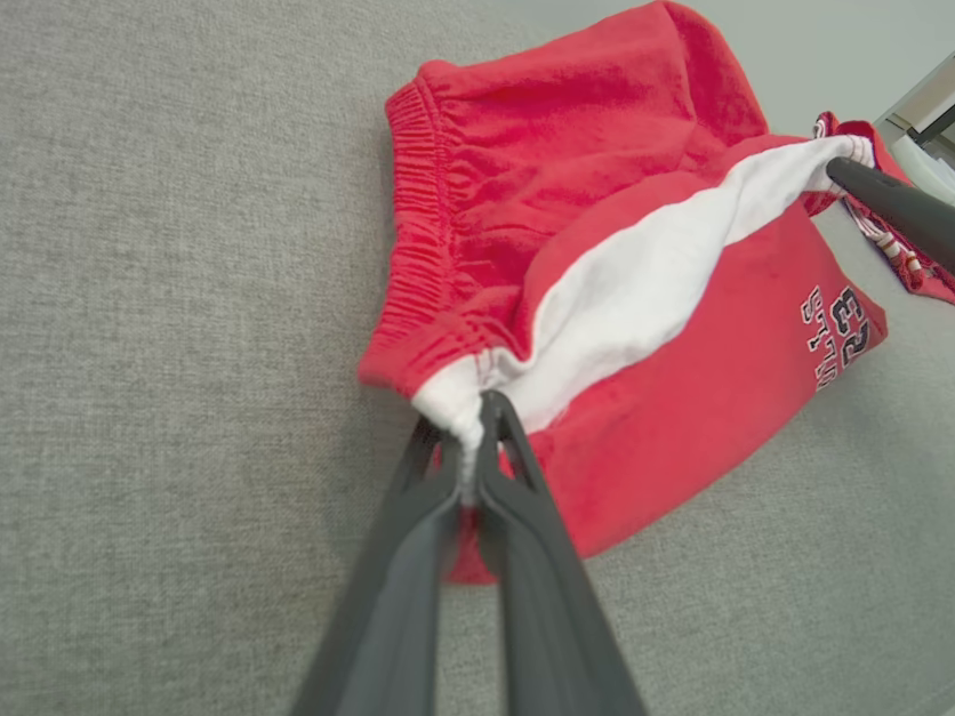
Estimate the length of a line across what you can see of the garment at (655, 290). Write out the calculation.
Actual size ≈ 21.2 cm
Edge pixels: (402, 88), (801, 407)
Size in pixels = √((801 - 402)² + (407 - 88)²) = 511 px
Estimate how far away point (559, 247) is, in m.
0.142
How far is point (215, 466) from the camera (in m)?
0.133
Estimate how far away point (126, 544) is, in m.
0.118
